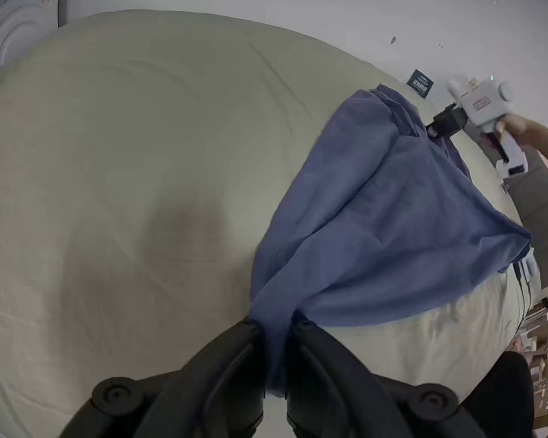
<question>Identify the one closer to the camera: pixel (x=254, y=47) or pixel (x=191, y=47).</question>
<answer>It looks like pixel (x=191, y=47) is nearer.</answer>
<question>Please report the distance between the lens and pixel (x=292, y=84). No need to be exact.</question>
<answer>277 mm.</answer>
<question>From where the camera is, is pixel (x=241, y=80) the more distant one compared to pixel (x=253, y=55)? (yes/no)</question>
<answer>No</answer>
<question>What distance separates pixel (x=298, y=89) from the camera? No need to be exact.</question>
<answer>Somewhere near 272 mm.</answer>
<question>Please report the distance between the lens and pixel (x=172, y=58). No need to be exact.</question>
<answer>About 229 mm from the camera.</answer>
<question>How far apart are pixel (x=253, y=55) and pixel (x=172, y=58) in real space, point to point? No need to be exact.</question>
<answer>About 148 mm apart.</answer>
